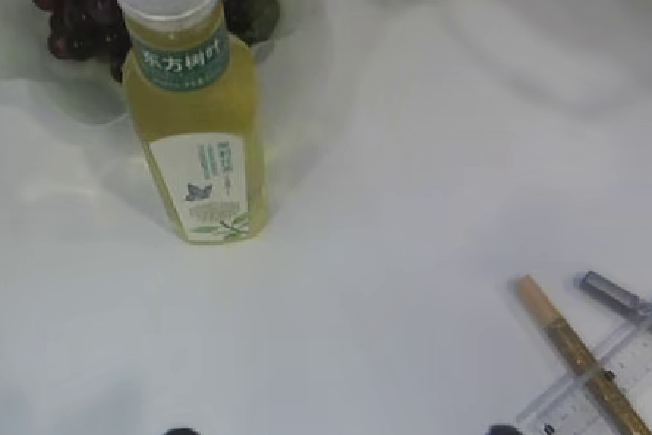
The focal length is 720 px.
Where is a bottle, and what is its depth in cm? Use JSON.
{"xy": [189, 76], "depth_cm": 30.6}
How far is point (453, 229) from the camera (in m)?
0.46
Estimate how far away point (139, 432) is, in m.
0.41
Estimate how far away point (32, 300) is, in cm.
43.2
